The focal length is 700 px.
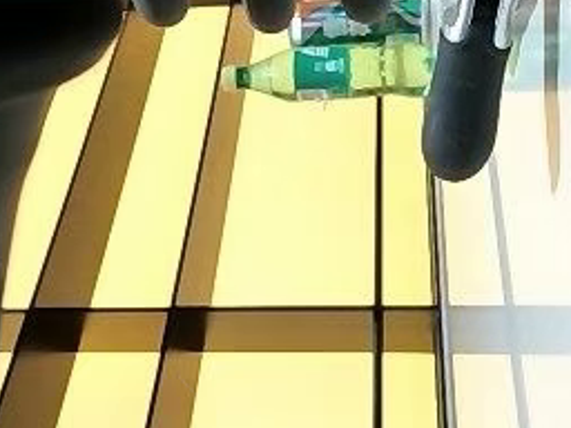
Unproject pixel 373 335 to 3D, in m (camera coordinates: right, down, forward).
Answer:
(0.086, 0.118, 0.688)

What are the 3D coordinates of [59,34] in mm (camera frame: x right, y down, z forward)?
(-21, -17, 65)

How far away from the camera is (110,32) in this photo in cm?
7.0

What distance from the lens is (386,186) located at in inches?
30.17

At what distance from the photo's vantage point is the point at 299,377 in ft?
2.26

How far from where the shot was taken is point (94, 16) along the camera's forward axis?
0.07 m

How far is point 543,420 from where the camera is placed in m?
0.18

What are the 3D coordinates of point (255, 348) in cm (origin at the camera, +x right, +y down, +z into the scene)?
(-3.0, 13.5, 71.3)

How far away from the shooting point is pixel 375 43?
74.3 cm

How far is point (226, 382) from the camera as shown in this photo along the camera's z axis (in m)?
0.71

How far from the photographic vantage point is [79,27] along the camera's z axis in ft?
0.22

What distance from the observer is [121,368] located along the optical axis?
2.393 ft
